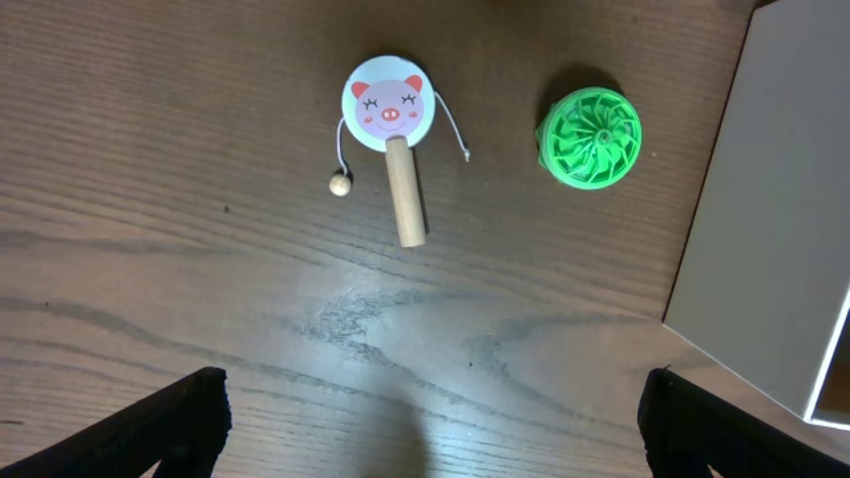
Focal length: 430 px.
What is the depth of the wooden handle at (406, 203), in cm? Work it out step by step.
Actual size ≈ 5.9 cm
Edges: (396, 139), (414, 246)
Size in the image = √((414 − 396)² + (246 − 139)²) = 109 px
Depth = focal length × actual size ÷ size in the image = 430 × 5.9 ÷ 109 = 23.3 cm
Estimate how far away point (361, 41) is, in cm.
23.3
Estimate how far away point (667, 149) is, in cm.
24.8
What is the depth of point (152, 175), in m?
0.243
